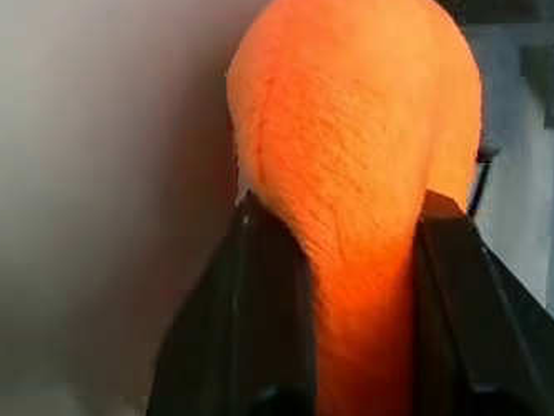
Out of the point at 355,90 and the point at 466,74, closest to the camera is the point at 355,90.
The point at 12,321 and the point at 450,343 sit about 0.054 m from each other.
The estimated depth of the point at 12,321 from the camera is 0.085 m.
